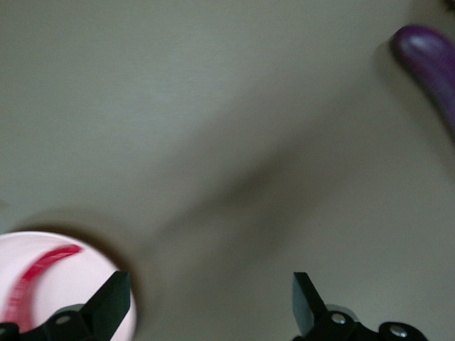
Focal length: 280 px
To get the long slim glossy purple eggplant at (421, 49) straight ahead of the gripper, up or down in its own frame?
up

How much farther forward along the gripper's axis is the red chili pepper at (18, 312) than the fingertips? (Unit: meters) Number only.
0.140

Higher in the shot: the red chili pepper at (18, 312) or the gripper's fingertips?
the gripper's fingertips

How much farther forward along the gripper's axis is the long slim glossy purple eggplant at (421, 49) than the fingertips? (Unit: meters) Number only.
0.119

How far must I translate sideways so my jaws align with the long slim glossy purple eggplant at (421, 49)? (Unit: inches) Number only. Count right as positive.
+7.8

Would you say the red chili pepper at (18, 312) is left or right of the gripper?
left

